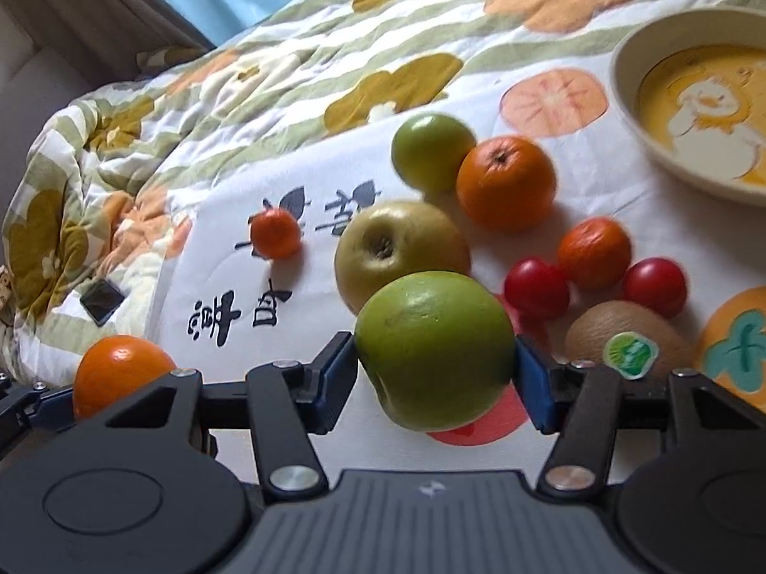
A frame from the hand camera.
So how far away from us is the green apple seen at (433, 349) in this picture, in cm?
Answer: 11.8 cm
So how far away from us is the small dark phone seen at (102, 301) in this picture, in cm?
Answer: 73.0 cm
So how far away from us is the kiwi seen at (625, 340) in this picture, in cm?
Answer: 18.0 cm
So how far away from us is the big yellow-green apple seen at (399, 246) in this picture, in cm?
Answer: 22.8 cm
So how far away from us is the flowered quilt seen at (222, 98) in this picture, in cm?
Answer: 99.3 cm
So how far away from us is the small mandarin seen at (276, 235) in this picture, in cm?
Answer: 32.1 cm
